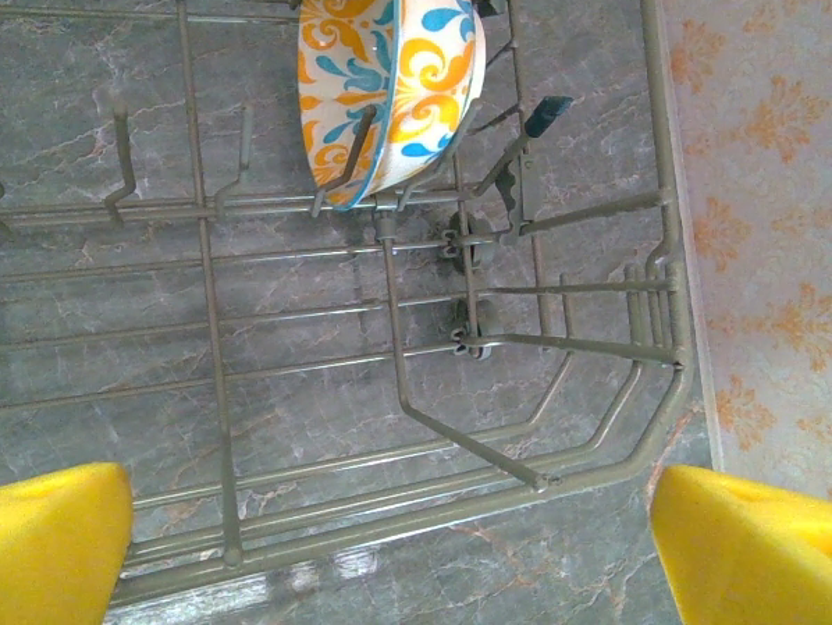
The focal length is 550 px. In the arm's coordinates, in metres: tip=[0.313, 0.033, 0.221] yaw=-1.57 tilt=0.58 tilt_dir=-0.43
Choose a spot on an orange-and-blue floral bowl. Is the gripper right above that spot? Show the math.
Orange-and-blue floral bowl: at (416, 27)
Where the gripper would land: (290, 377)
Error right in the image ≈ 0.025 m
Error up in the image ≈ 0.123 m
Image right, in the arm's axes = (cos(yaw), sin(yaw)) = (cos(-1.57), sin(-1.57)) = (0.001, -1.000)
Image up, in the arm's axes = (-sin(yaw), cos(yaw)) = (1.000, 0.001)
Move = error right × image right + error up × image up = 0.025 × (0.001, -1.000) + 0.123 × (1.000, 0.001) = (0.123, -0.025) m
Goal = tip + move = (0.313, 0.033) + (0.123, -0.025) = (0.436, 0.008) m
Distance to move = √(0.123² + (-0.025)²) = 0.126 m
Lined up (within 0.02 m)? 0.126 ≥ 0.02, so no
